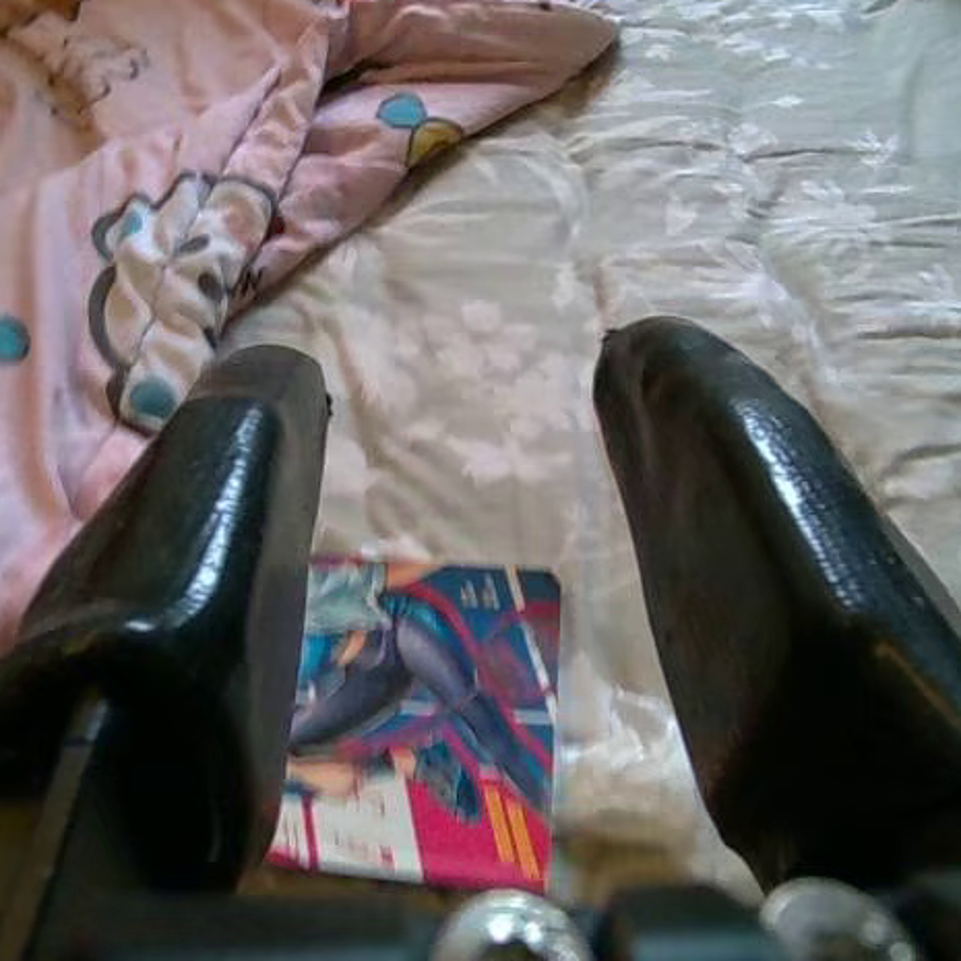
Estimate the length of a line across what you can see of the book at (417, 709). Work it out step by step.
Physical size ≈ 14.3 cm
Opposite edges: (408, 880), (426, 564)
Size in pixels = √((426 - 408)² + (880 - 564)²) = 317 px
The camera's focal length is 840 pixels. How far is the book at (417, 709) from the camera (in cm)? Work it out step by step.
Distance from the camera = focal length · physical size / size in pixels = 840 · 14.3 / 317 = 37.9 cm
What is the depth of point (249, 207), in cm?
55.0
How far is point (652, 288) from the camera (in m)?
0.57
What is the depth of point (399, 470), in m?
0.48
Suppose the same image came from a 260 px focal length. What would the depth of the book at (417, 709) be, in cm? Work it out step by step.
Distance from the camera = focal length · physical size / size in pixels = 260 · 14.3 / 317 = 11.7 cm
